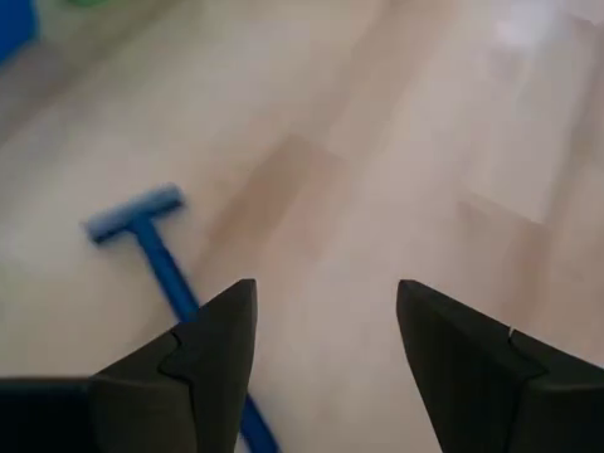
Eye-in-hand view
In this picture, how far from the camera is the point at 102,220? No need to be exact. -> 16 cm
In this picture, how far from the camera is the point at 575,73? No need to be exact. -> 27 cm
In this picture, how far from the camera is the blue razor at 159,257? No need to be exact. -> 15 cm
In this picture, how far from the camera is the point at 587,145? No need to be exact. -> 24 cm
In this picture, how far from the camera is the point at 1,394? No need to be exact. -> 3 cm
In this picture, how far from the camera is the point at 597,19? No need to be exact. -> 30 cm
